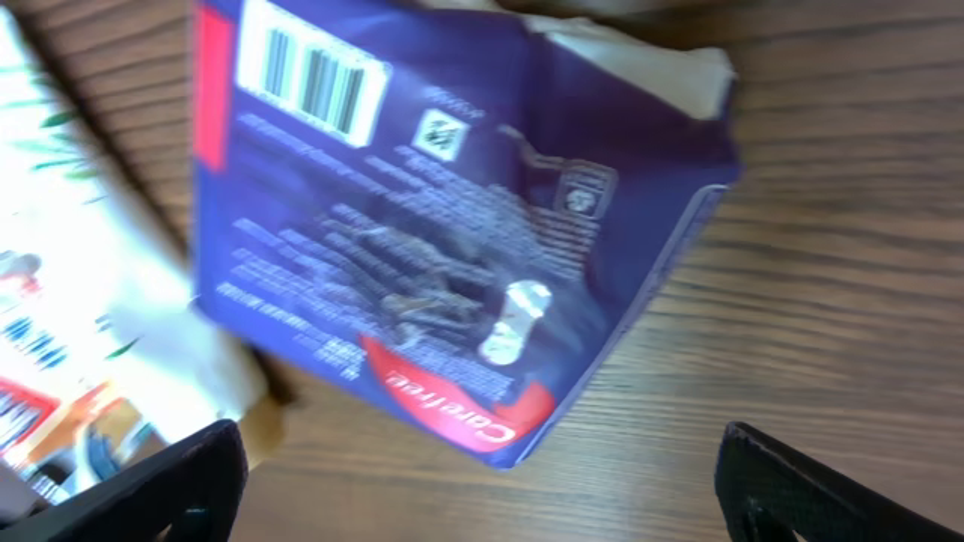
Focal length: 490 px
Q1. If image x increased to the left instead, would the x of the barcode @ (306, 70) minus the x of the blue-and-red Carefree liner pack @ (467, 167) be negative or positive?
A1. positive

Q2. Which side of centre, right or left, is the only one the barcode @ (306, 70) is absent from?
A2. right

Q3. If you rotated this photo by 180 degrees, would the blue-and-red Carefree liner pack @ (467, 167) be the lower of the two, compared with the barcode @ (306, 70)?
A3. no

